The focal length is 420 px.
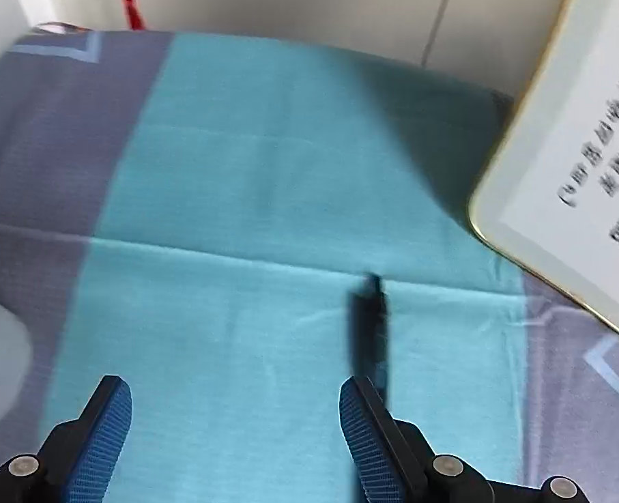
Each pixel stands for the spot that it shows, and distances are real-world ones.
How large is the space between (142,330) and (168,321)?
0.014 metres

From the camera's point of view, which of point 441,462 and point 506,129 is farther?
point 506,129

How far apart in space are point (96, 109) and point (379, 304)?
8.73 inches

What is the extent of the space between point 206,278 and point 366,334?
8.5cm

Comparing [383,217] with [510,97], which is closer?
[383,217]

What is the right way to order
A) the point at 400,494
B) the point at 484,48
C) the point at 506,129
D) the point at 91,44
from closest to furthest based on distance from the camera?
the point at 400,494 < the point at 506,129 < the point at 91,44 < the point at 484,48

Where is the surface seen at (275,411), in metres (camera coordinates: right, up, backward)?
(-0.014, -0.074, -0.186)

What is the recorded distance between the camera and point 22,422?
163 millimetres

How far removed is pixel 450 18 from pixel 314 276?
0.413 metres

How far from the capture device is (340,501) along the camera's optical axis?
0.561 ft

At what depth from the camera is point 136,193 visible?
225 millimetres

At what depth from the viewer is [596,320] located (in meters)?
0.225

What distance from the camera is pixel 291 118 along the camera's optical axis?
0.259 metres

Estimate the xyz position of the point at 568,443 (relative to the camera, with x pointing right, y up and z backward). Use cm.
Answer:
(15.6, -10.6, -19.2)

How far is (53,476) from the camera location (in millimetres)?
63

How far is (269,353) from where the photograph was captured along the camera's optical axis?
19.7cm

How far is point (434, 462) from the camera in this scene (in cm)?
7.0

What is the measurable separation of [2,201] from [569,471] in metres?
0.381

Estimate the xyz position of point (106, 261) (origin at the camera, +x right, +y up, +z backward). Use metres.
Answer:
(-0.108, -0.005, -0.205)

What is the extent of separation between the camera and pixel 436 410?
0.194 metres

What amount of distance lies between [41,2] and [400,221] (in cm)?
57.8

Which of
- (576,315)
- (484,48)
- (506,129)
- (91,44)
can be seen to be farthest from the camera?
(484,48)

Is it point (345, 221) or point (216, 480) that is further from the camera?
point (345, 221)
